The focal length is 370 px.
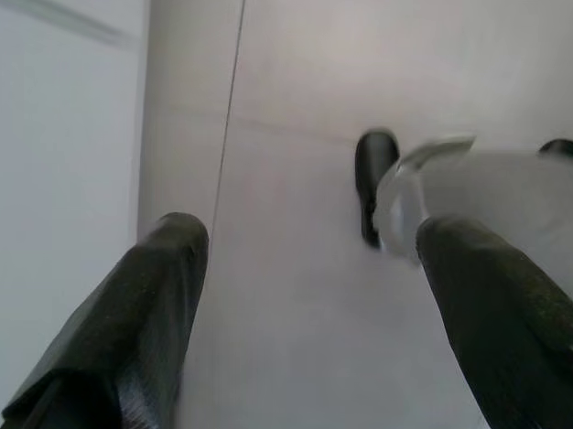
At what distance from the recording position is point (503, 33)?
0.519 meters

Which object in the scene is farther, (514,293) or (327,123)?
(327,123)

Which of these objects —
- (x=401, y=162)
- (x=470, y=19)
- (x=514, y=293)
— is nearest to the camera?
(x=514, y=293)

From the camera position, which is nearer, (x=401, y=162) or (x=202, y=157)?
(x=401, y=162)

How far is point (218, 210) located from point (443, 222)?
0.586m

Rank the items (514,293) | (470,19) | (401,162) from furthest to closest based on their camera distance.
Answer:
1. (470,19)
2. (401,162)
3. (514,293)

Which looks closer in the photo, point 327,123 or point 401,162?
point 401,162

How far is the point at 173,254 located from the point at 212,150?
0.572m

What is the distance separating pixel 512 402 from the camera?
0.065 meters

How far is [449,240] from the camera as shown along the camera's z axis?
8.8 centimetres

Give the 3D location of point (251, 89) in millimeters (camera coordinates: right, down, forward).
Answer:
(-56, -199, 590)

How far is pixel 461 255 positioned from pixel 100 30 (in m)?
0.440

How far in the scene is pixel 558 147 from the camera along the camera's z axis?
1.822ft

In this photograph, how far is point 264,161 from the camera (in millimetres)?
621

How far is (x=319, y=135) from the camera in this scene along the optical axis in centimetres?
59.9

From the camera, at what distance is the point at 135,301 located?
0.209 ft

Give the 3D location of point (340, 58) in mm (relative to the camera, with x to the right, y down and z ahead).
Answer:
(81, -236, 560)

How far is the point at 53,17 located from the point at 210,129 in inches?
11.95

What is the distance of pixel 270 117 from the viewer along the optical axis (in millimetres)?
599

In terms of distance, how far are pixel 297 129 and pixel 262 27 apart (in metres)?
0.160

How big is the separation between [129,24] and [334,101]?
0.301m

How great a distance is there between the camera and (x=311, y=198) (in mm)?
629

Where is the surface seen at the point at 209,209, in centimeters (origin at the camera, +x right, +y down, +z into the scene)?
(-13.7, -0.9, 65.8)
